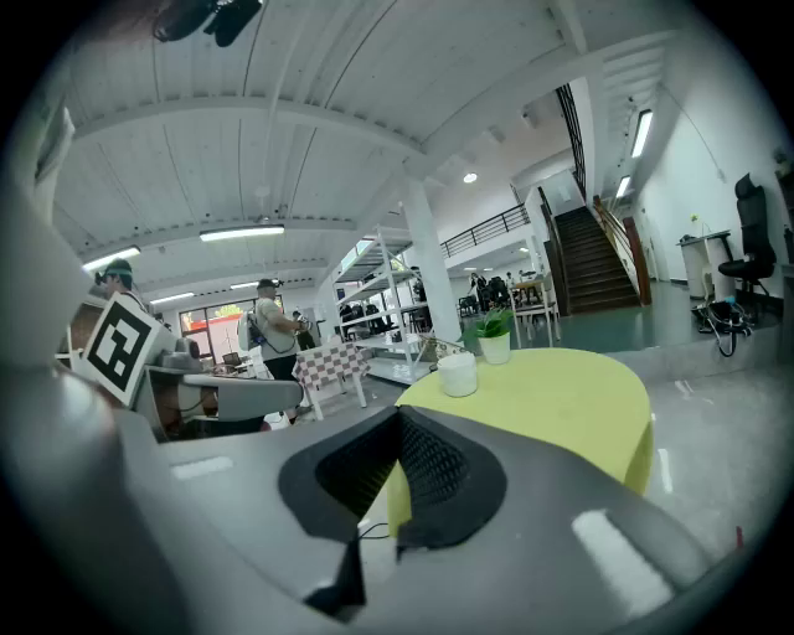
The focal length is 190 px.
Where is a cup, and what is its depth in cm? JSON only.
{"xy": [455, 373], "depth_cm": 42.5}
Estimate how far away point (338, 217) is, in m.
2.95
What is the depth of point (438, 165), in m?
1.86
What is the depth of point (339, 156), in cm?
170.9
